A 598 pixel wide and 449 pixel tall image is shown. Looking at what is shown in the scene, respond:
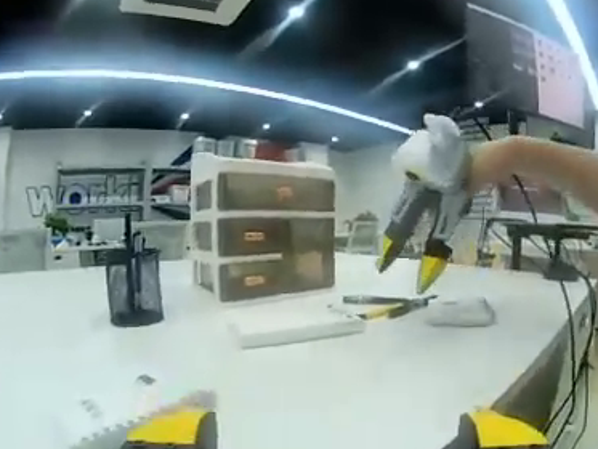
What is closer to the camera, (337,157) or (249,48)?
(249,48)

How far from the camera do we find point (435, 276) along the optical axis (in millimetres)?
363

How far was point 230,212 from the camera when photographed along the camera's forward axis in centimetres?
50.3

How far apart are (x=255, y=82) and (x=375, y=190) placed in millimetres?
2861

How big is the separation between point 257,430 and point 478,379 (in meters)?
0.180

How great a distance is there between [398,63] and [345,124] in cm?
216.8

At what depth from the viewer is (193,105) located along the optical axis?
4.690 meters

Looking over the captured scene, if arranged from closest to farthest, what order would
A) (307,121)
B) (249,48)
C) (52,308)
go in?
(52,308) → (249,48) → (307,121)

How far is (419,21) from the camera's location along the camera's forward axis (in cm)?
267.8

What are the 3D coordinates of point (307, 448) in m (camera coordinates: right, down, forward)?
(0.001, 0.127, 0.164)

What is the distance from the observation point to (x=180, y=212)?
198.36 inches

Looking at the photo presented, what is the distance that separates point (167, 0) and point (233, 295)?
2.369 meters

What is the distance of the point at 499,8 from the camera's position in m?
2.174

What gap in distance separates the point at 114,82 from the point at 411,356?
15.180 ft

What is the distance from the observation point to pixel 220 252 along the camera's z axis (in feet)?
1.629

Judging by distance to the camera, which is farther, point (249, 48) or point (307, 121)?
point (307, 121)

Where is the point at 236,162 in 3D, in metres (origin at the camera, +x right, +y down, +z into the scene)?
(-0.097, -0.095, 0.509)

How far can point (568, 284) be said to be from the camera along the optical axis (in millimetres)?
573

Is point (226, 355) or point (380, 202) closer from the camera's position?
point (226, 355)

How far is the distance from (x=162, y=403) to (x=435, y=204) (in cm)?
36.3

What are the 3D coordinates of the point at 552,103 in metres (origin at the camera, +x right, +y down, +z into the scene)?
(0.864, -0.454, 0.886)

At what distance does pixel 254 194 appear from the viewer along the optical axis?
1.720 feet

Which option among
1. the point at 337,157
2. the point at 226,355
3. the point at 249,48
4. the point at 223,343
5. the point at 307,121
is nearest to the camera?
the point at 226,355
